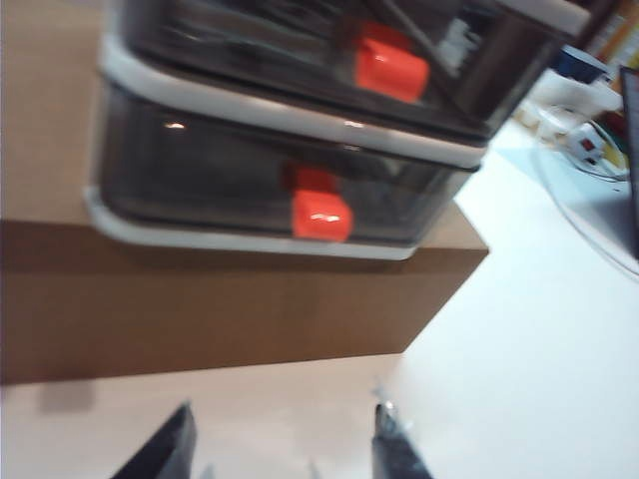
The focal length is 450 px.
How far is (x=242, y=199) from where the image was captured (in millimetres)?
151

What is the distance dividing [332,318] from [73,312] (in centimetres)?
11.5

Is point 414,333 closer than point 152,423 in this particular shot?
No

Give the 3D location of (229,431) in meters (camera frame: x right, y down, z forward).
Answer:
(-0.045, 0.086, 0.206)

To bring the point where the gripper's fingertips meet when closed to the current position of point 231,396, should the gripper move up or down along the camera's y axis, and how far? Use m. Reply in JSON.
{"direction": "down", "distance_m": 0.037}

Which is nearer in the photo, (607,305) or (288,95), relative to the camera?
(288,95)

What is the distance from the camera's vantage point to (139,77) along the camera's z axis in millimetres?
117

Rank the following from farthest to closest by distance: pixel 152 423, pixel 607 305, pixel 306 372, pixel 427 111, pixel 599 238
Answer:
pixel 599 238
pixel 607 305
pixel 306 372
pixel 152 423
pixel 427 111

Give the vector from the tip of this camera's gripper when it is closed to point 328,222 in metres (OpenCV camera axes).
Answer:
(0.010, -0.044, 0.053)

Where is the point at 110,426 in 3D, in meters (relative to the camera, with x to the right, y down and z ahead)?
(-0.090, 0.077, 0.189)

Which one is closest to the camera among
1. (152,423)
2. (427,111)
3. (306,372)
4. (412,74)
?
(412,74)

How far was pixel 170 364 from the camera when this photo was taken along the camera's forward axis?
0.212 meters

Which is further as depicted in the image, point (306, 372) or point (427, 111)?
point (306, 372)

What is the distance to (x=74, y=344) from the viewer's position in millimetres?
179

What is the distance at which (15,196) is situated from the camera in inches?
5.53

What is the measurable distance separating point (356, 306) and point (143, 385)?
106 millimetres

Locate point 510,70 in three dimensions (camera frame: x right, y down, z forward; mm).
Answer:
(60, -56, 150)

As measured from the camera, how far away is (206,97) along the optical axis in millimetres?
124

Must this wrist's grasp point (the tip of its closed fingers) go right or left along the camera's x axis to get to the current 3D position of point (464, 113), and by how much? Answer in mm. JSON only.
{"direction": "right", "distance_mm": 57}

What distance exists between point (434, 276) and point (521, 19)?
125mm

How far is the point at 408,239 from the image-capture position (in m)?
0.191

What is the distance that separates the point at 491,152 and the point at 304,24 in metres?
0.534

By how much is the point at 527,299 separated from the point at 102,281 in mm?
332

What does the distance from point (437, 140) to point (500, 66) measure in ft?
0.098

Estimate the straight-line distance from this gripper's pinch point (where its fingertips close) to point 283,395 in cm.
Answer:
14.1

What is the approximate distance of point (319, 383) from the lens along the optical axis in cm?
24.3

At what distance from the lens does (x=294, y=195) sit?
154mm
